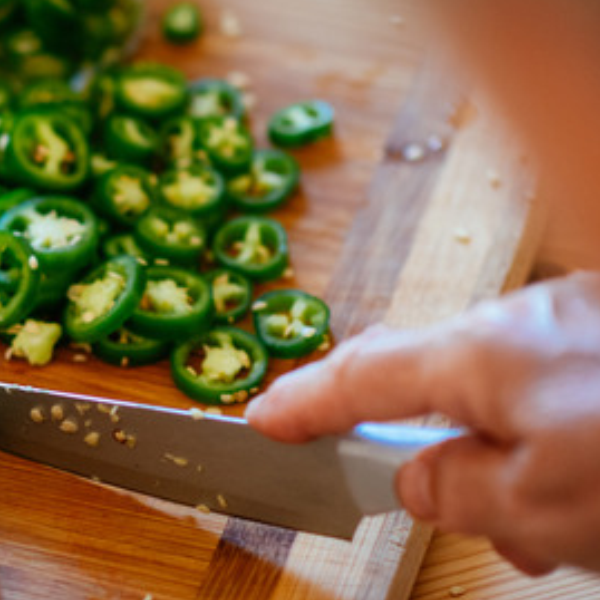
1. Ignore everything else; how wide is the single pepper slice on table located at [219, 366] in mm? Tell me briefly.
My estimate is 27 mm.
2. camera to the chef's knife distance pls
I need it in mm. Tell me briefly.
Its depth is about 750 mm.
